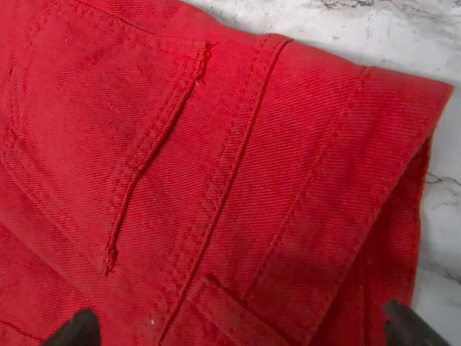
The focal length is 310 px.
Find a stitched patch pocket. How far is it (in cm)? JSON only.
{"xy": [104, 79], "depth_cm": 17.4}
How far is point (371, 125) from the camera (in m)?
0.128
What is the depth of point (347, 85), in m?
0.132
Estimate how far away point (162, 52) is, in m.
0.174
